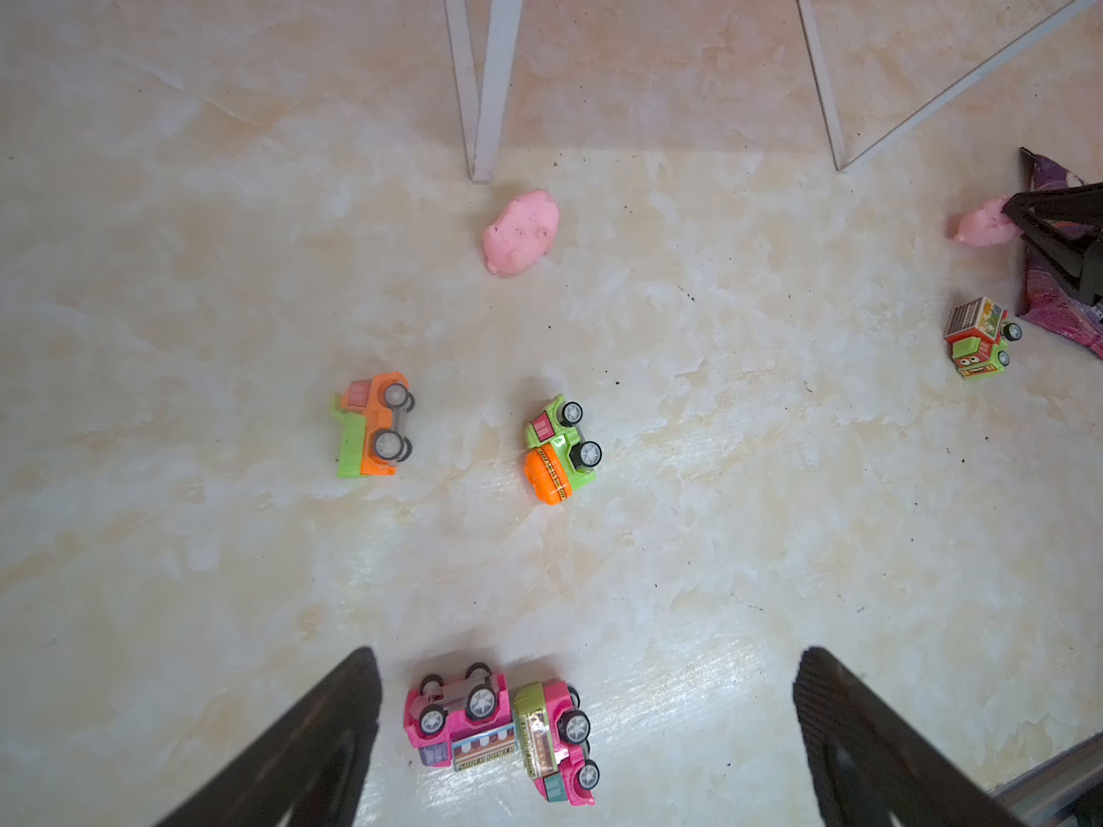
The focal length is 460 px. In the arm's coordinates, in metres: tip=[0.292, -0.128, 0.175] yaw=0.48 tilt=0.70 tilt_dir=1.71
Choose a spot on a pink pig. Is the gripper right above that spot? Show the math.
Pink pig: at (515, 239)
Spot straight below the gripper: (503, 562)
Error right in the image ≈ -0.001 m
Error up in the image ≈ 0.162 m
Image right, in the arm's axes = (cos(yaw), sin(yaw)) = (cos(0.48), sin(0.48)) = (0.887, 0.462)
Image up, in the arm's axes = (-sin(yaw), cos(yaw)) = (-0.462, 0.887)
Move = error right × image right + error up × image up = -0.001 × (0.887, 0.462) + 0.162 × (-0.462, 0.887) = (-0.076, 0.143) m
Target = tip + move = (0.292, -0.128) + (-0.076, 0.143) = (0.216, 0.015) m
Length of the move = √((-0.076)² + 0.143²) = 0.162 m
Lined up (within 0.02 m)? 0.162 ≥ 0.02, so no
